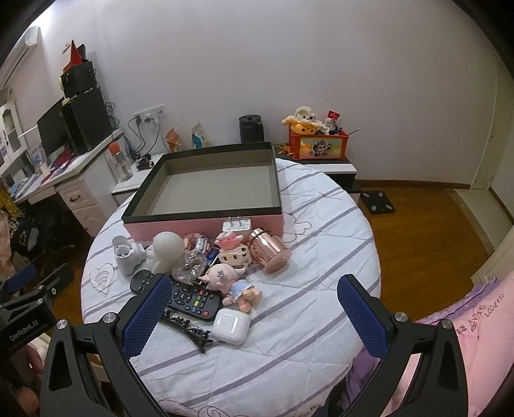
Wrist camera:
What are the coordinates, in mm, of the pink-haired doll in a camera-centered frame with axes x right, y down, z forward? -28, 82, 243
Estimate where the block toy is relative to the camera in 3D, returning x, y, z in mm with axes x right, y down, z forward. -28, 44, 264
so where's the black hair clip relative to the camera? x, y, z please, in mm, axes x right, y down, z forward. -84, 138, 219
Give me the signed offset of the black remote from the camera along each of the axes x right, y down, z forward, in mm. -81, 105, 241
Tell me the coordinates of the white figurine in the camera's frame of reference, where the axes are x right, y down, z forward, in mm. -119, 44, 249
